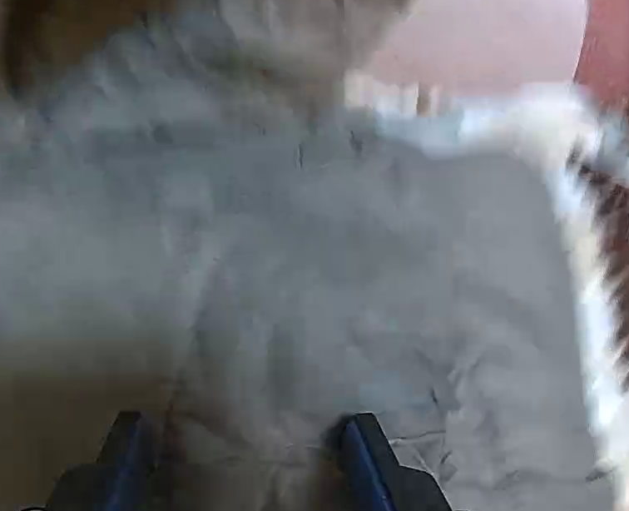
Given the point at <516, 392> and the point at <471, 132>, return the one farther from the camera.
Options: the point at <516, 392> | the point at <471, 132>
the point at <471, 132>

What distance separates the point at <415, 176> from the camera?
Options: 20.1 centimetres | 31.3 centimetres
20.1 centimetres

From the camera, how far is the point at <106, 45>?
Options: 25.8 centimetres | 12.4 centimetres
25.8 centimetres

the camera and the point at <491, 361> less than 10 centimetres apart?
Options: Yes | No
No

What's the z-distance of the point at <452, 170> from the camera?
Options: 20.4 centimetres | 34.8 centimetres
20.4 centimetres

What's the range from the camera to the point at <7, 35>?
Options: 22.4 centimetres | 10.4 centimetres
22.4 centimetres

